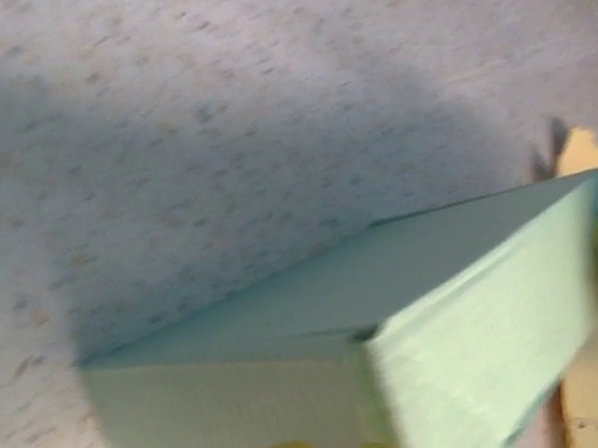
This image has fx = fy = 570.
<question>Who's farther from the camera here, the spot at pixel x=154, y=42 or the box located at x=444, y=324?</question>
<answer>The spot at pixel x=154, y=42.</answer>
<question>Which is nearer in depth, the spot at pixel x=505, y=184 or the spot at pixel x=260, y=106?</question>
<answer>The spot at pixel x=260, y=106.</answer>
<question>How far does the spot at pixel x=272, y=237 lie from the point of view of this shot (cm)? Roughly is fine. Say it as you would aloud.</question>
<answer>Twenty-two centimetres.</answer>
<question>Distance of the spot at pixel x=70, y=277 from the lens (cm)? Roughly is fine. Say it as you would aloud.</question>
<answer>Sixteen centimetres.</answer>
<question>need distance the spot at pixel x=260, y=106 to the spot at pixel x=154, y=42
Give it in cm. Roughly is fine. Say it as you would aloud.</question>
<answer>Five centimetres.</answer>
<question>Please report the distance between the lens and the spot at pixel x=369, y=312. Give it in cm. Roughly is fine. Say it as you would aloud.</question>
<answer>Ten centimetres.</answer>
